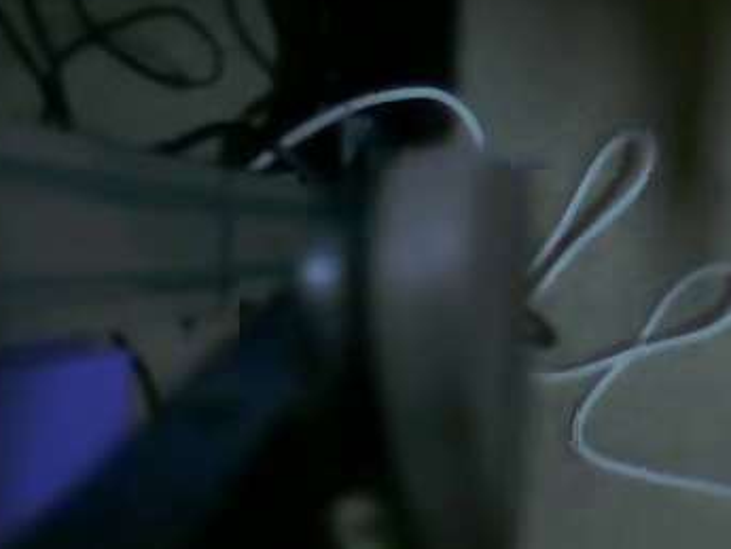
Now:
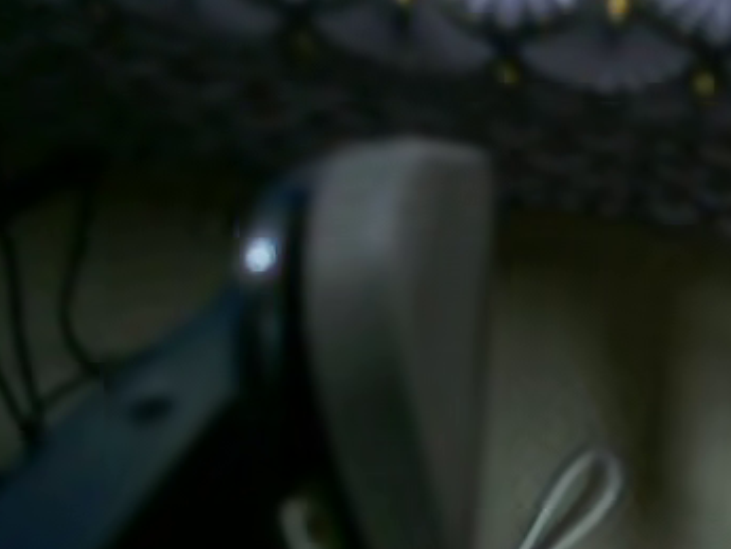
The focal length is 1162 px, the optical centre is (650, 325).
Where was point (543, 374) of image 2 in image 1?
[575, 49]
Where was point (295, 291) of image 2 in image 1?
on the gripper
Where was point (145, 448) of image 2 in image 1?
on the gripper
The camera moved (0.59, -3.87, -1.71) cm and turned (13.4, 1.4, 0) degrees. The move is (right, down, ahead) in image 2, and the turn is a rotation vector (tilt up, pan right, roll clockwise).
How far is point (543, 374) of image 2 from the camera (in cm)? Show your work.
Match in image 1: (575, 49)
Lens distortion: small
With the camera's turn undone = (575, 49) rotated by (-13.4, -1.4, 0) degrees = (549, 326)
Shift in y = 326 - 374 = -48 px
Pixels from centre = 326 - 325 = 1 px
Depth = (focal length * move down - pixels from centre * move ahead) / shift = (1162 * (-3.87) - 1 * (-1.71)) / (-48) = (-4496.94 - (-1.71)) / (-48) = -4495.23 / (-48) = 93.7 cm
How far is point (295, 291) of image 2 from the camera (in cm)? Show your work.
Match in image 1: it moves with the camera, so can't triangulate
Estimated depth ~ 8.4 cm
